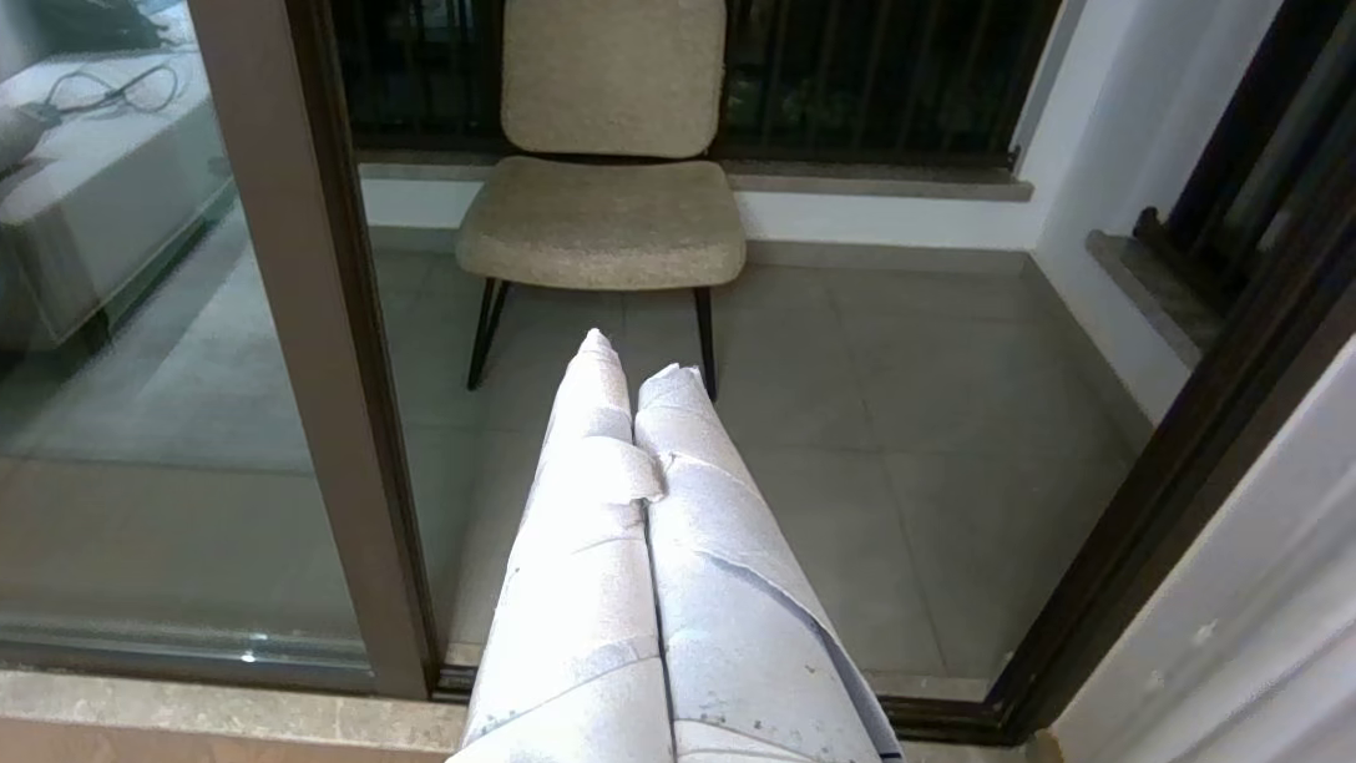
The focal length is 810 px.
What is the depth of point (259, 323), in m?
0.867
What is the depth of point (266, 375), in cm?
91.8
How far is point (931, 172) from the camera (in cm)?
226.9
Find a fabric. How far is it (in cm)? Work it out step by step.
Position in the image: (612, 64)
Edge pixels: (504, 79), (720, 79)
Size in pixels = 720 - 504 = 216 px
Actual size ≈ 52.3 cm
Depth = focal length · actual size / size in pixels = 810 · 52.3 / 216 = 196.1 cm
